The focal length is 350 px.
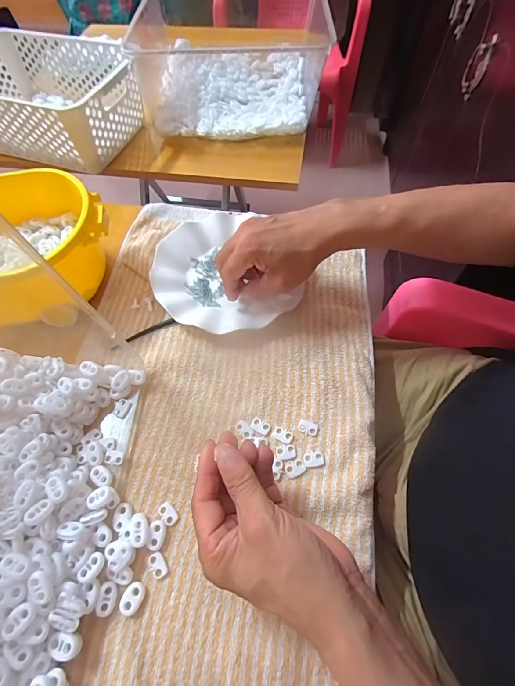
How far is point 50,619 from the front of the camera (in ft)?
0.807

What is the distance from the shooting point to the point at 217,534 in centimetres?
24.2

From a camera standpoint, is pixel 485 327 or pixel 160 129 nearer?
pixel 485 327

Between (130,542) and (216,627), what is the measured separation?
0.091 m

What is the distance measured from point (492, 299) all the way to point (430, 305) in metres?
0.081

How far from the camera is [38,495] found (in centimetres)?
27.8

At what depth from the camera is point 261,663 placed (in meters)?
0.261

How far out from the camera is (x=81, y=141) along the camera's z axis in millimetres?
497

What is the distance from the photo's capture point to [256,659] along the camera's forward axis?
0.262m

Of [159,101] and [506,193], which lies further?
[159,101]

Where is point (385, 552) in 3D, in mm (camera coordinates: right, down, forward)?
(126, 209, 367)

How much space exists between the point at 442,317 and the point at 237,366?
0.834ft

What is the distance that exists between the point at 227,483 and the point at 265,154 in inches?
21.21

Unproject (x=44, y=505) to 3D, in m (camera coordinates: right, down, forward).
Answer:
(-0.174, 0.131, 0.274)

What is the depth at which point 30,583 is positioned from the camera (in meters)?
0.245

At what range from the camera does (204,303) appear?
0.414m

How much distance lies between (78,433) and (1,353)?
0.105 m

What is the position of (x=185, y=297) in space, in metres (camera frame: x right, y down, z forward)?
(-0.088, -0.056, 0.414)

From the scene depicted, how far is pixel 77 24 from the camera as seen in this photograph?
1.065 m

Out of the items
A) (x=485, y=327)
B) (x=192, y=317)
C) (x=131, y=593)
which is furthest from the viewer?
(x=485, y=327)

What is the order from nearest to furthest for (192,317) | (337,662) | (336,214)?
(337,662) < (336,214) < (192,317)

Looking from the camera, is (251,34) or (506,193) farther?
(251,34)

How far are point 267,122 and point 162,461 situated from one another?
55.4 cm
